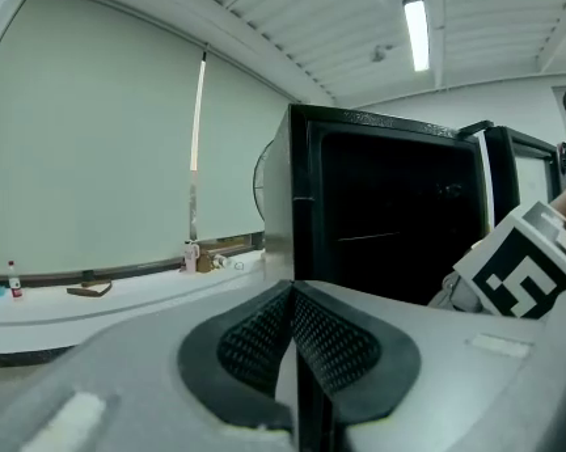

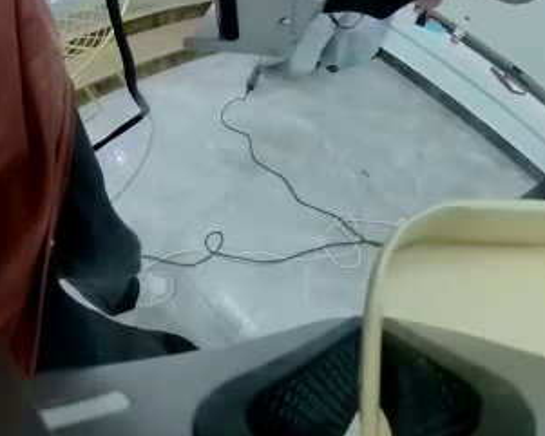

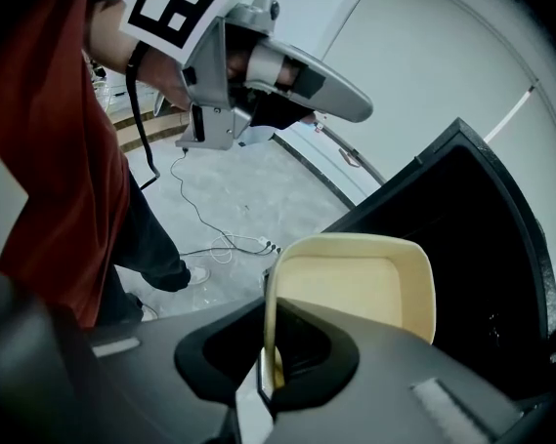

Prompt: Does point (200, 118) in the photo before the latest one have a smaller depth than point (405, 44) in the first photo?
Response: yes

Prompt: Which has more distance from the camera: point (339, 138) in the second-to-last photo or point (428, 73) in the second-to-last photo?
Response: point (428, 73) in the second-to-last photo

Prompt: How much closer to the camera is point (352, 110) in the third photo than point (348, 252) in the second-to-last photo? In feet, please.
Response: 3.0 feet

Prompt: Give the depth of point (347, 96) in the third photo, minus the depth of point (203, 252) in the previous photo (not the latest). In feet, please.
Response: -3.0 feet

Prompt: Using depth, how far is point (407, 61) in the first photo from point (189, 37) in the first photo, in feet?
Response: ~9.2 feet

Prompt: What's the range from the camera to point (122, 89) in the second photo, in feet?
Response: ~4.4 feet

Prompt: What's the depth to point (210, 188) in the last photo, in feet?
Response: ~3.6 feet

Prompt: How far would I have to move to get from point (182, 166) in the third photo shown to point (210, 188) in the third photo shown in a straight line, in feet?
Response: ~1.2 feet

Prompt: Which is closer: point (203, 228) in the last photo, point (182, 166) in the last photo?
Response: point (203, 228) in the last photo

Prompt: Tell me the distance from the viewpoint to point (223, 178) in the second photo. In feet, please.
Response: ~3.8 feet

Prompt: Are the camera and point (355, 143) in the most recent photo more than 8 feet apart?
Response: no

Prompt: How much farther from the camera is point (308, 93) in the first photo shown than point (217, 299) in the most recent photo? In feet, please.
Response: 5.8 feet

